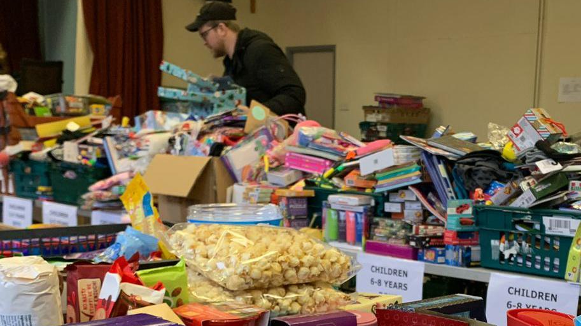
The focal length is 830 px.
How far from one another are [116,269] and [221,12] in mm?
3620

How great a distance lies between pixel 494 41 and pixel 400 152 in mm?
5198

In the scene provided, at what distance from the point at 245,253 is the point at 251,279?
0.06 meters

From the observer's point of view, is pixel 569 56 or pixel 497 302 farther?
pixel 569 56

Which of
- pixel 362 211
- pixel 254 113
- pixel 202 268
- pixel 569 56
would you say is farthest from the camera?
pixel 569 56

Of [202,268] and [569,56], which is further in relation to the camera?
[569,56]

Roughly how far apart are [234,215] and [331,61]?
7.65 meters

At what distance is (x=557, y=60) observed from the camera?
24.7ft

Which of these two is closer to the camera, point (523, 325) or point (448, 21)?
point (523, 325)

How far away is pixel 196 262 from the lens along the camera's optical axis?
1826 millimetres

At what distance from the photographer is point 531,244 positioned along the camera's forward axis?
2.77 m

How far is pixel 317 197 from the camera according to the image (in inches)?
145

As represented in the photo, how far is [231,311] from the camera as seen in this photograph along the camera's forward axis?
1506 mm

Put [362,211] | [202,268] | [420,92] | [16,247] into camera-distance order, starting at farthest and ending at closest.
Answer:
[420,92] → [362,211] → [16,247] → [202,268]

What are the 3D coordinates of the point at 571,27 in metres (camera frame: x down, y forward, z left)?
(-1.25, 7.40, -2.55)

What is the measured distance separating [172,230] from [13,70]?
28.6 feet

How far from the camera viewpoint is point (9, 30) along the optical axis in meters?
10.7

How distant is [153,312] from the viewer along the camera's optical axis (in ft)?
4.48

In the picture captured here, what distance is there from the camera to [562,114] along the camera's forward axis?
7.55 m

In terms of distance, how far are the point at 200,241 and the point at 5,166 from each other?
391 centimetres

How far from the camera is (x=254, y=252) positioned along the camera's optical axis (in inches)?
69.4

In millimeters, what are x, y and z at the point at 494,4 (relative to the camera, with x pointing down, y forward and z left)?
(-1554, 8077, -2002)

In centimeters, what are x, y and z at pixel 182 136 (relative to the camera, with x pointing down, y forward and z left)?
(-13, 450, 56)
